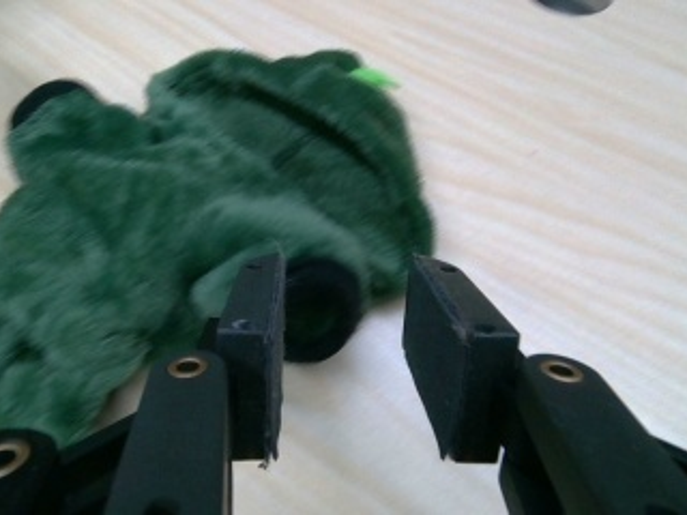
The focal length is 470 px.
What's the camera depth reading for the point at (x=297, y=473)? ~0.157 m.
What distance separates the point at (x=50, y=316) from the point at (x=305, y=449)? ~0.094 m.
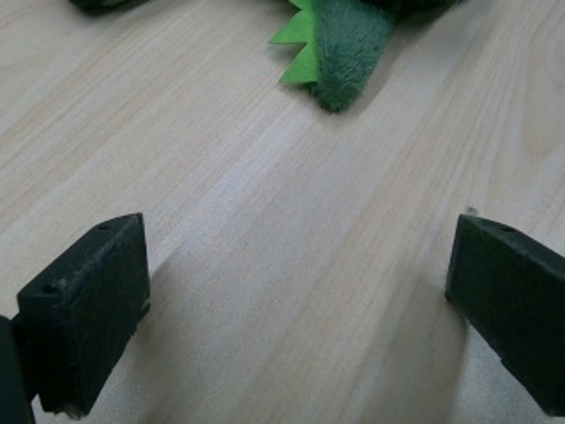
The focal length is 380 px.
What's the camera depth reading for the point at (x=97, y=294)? ~0.067 m.
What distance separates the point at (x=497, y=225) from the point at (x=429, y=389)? ~0.043 m.
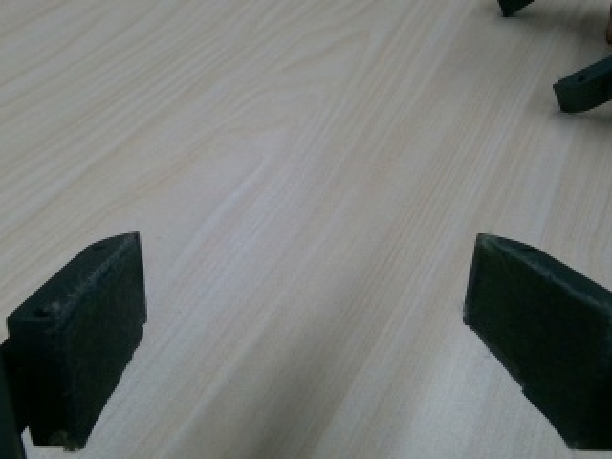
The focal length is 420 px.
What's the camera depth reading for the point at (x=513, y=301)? ~0.085 m.
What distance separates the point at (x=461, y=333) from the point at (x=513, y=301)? ~0.083 m.
